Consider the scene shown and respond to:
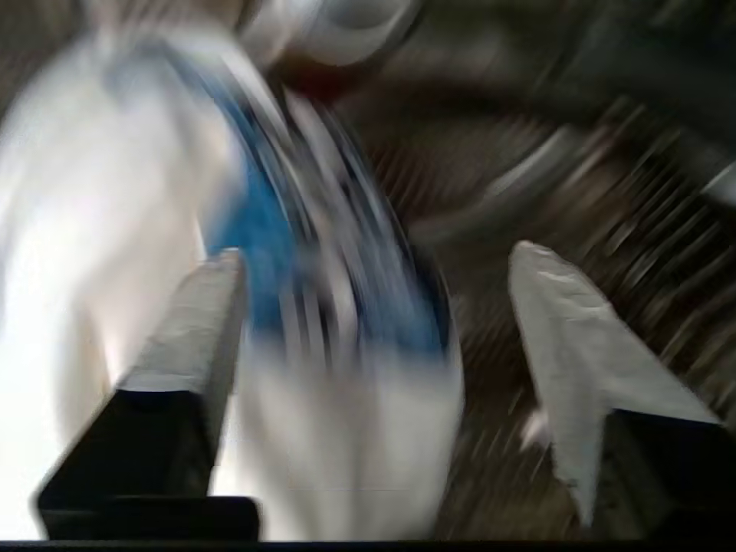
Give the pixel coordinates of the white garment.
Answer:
(91, 229)

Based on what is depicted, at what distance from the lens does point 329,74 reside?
0.449 metres

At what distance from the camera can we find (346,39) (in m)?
0.433

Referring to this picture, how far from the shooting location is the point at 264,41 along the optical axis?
439mm

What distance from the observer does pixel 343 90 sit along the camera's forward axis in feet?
1.471
